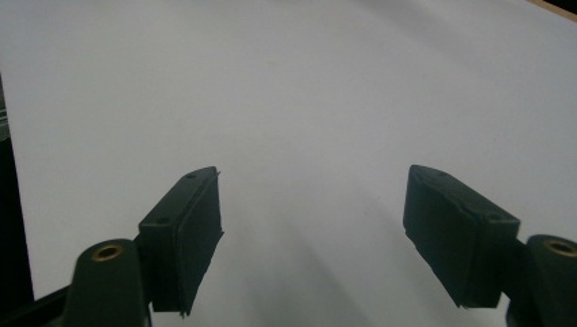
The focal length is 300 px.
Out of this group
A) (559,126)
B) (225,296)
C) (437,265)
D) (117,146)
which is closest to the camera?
(437,265)

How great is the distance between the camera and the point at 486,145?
190 millimetres

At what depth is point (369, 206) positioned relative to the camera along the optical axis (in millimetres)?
154

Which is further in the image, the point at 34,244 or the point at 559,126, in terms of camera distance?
the point at 559,126

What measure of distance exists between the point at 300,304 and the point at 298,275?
0.012 meters

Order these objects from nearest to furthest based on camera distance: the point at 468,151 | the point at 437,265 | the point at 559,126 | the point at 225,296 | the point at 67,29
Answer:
the point at 437,265 → the point at 225,296 → the point at 468,151 → the point at 559,126 → the point at 67,29

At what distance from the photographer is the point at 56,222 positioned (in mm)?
135

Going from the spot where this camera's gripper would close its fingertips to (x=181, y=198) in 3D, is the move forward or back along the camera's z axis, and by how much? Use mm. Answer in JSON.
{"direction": "back", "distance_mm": 36}

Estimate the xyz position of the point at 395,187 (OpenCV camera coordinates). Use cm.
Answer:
(5.9, 1.3, 16.3)

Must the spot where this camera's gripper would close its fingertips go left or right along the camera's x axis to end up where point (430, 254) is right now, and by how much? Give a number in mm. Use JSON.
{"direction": "right", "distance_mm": 33}

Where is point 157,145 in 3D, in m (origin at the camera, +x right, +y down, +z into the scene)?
(-0.074, -0.010, 0.167)

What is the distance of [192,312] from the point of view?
0.117m

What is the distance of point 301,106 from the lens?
19.8 cm

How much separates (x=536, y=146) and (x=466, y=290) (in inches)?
6.94

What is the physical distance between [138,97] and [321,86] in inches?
4.89

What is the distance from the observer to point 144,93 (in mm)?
193

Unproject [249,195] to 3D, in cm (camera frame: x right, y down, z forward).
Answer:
(-2.0, 1.6, 15.2)

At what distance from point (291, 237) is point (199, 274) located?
0.068m

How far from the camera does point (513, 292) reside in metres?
0.065

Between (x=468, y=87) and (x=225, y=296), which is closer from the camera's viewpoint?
(x=225, y=296)

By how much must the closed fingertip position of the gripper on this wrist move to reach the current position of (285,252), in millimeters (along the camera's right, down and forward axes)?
(-10, 34, 23)

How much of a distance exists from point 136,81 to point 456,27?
29.6 centimetres

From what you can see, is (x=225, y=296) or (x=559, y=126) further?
(x=559, y=126)

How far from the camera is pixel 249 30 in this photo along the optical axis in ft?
0.832

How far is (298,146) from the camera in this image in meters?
0.176

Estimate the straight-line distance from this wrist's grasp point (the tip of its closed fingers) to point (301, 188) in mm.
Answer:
45
